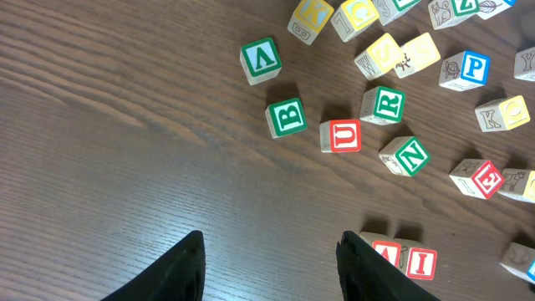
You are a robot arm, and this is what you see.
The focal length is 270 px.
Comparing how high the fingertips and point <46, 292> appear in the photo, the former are higher.
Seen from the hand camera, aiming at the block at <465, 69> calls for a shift up.
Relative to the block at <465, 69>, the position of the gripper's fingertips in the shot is lower.
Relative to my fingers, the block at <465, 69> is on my right.
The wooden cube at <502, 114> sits 0.311m from the gripper's fingertips.
